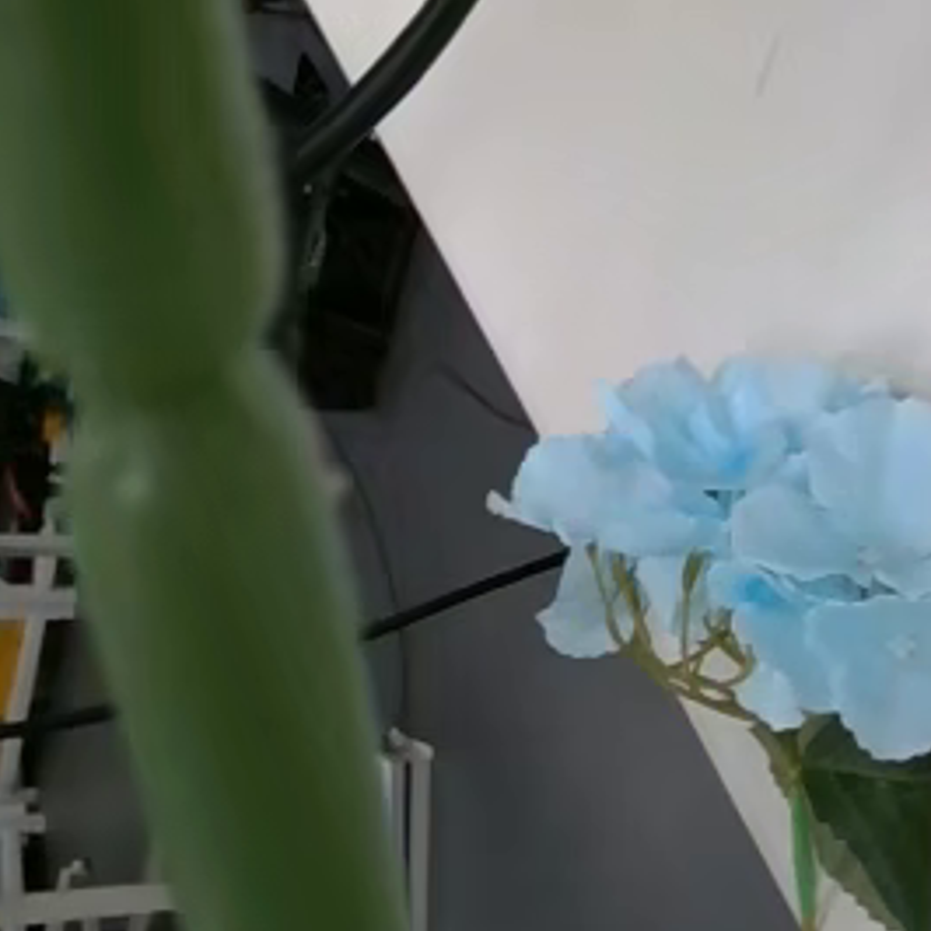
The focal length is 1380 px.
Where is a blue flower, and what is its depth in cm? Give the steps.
Position in the image: (894, 680)
Endpoints: (916, 600), (925, 751)
Apparent span = sqrt((925 - 916)**2 + (751 - 600)**2) = 151 px
True span ~ 2.9 cm
Distance from the camera = focal length * true span / apparent span = 1380 * 2.9 / 151 = 26.5 cm
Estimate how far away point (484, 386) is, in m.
2.366
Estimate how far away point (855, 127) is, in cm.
38.0
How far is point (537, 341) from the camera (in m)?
0.548
